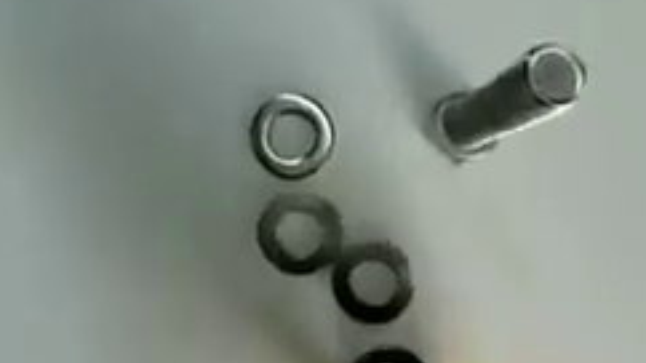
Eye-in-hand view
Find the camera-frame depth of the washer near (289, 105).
Approximately 13 cm.
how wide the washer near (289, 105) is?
Just about 2 cm.
